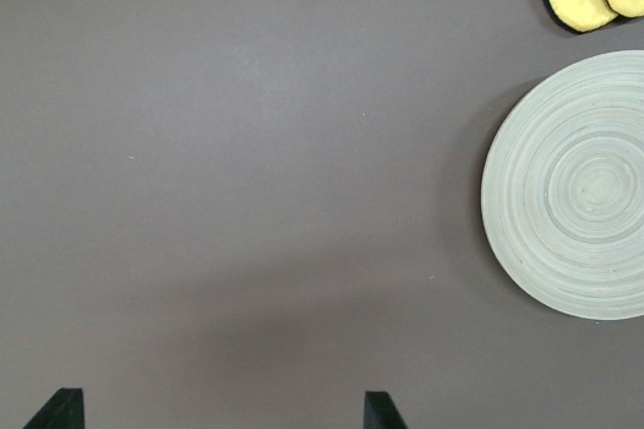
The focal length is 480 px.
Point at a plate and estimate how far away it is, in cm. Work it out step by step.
Position in the image: (563, 172)
Edges: (562, 70), (562, 311)
Apparent span = 311 − 70 = 241 px
True span ≈ 27.7 cm
Depth = focal length × true span / apparent span = 480 × 27.7 / 241 = 55.2 cm
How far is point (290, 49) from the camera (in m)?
0.547
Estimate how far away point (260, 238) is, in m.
0.576
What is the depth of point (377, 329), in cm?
58.7
